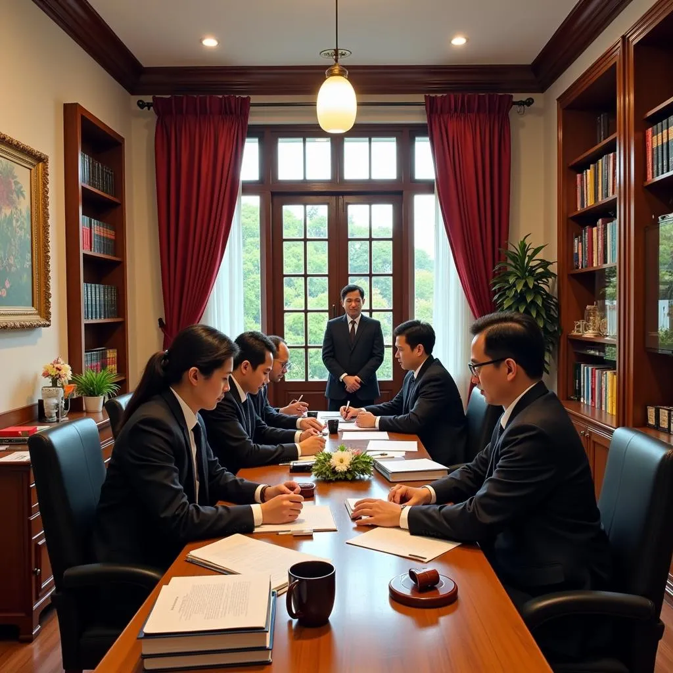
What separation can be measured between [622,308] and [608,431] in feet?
2.28

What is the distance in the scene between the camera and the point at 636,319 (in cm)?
342

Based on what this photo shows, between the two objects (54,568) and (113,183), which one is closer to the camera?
(54,568)

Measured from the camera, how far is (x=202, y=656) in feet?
3.46

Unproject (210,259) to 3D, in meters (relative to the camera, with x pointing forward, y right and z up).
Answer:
(4.95, -1.00, 0.61)

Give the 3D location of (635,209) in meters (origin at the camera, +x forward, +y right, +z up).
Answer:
(3.42, 1.64, 0.70)

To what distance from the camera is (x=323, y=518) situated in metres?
1.79

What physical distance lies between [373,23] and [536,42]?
1234mm

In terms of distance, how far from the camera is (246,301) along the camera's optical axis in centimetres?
529

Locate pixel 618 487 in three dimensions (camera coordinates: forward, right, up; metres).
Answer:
(1.75, 0.79, -0.42)

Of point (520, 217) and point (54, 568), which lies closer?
point (54, 568)

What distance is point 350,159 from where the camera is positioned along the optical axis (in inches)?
207

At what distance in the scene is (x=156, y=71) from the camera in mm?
4918

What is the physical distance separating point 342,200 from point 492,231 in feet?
4.18

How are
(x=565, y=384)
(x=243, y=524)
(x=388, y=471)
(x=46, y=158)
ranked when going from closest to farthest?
(x=243, y=524)
(x=388, y=471)
(x=46, y=158)
(x=565, y=384)

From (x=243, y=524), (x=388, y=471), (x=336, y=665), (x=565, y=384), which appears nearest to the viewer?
(x=336, y=665)

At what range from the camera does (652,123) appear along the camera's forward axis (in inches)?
135

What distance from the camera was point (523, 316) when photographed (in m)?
1.89

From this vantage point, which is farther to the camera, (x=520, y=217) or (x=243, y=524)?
(x=520, y=217)

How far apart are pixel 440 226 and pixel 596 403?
1.88m

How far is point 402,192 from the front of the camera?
5238mm

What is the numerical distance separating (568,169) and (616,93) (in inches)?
34.3

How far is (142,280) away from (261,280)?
3.21 ft
